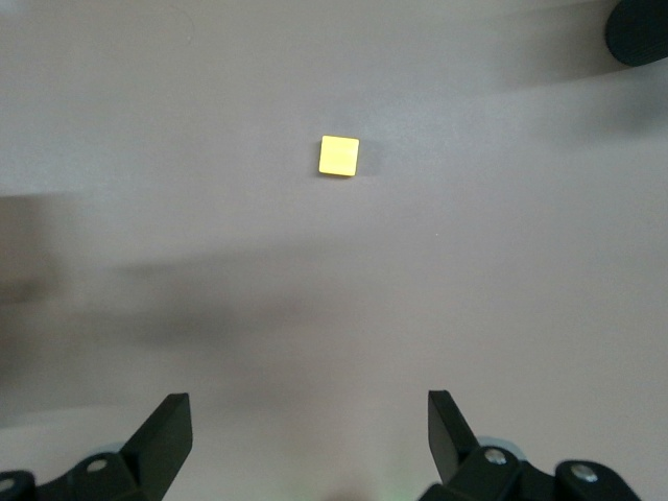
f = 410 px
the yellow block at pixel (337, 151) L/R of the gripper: right
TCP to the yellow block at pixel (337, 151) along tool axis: 403 mm
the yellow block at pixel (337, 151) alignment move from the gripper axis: right 16 mm, up 150 mm
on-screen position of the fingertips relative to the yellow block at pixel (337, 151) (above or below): below
